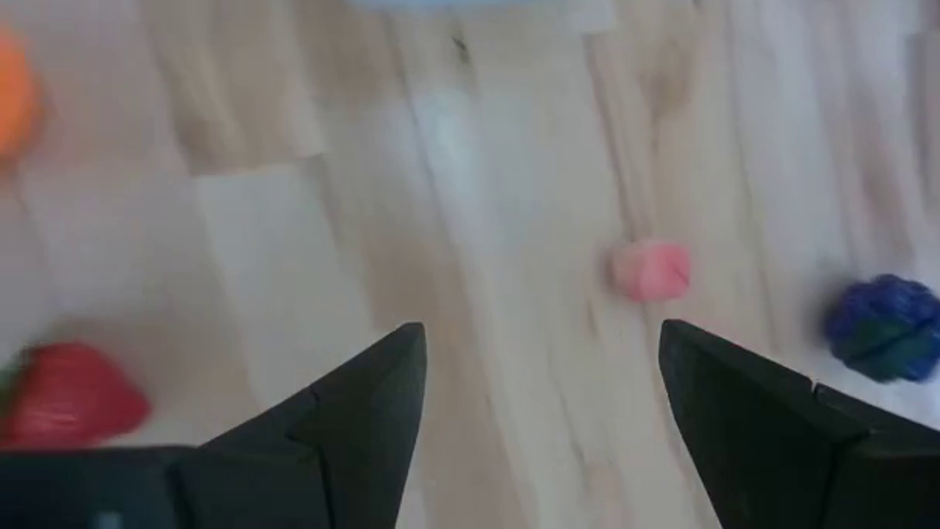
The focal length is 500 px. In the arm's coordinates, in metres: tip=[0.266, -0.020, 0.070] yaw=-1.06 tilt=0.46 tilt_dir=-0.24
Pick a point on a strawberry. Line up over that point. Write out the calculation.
Strawberry: pixel (78, 404)
Going straight down, the gripper lands at: (451, 297)
Offset right in the image ≈ -0.109 m
Offset up in the image ≈ -0.023 m
Image right, in the arm's axes = (cos(yaw), sin(yaw)) = (cos(-1.06), sin(-1.06)) = (0.489, -0.872)
Image up, in the arm's axes = (-sin(yaw), cos(yaw)) = (0.872, 0.489)
Move = offset right × image right + offset up × image up = -0.109 × (0.489, -0.872) + (-0.023) × (0.872, 0.489) = (-0.073, 0.084) m
Target = tip + move = (0.266, -0.020) + (-0.073, 0.084) = (0.193, 0.064) m
Distance to move = √((-0.073)² + 0.084²) = 0.111 m
Lined up to begin with (within 0.02 m)? 0.111 ≥ 0.02, so no
